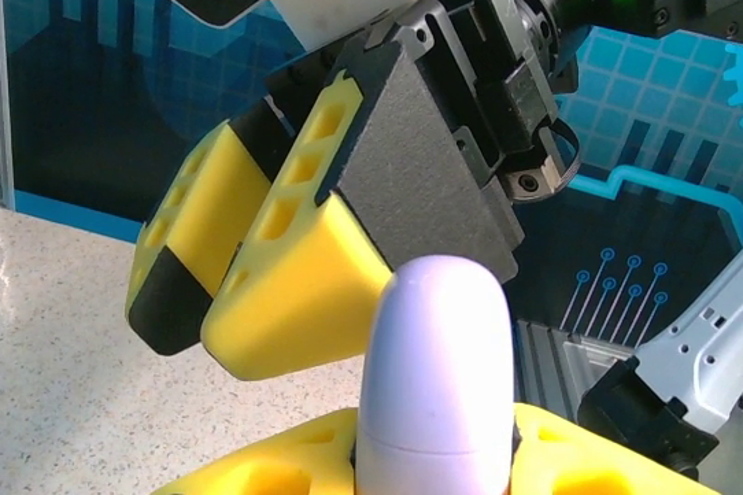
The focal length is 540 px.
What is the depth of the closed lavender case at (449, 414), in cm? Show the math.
Actual size: about 1.9 cm
Opposite edges: (358, 414), (513, 414)
Size in pixels = 513 - 358 = 155 px
Depth = focal length * actual size / size in pixels = 540 * 1.9 / 155 = 6.6 cm
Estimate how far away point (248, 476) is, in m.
0.068
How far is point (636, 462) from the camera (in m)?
0.070
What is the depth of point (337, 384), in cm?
52.9
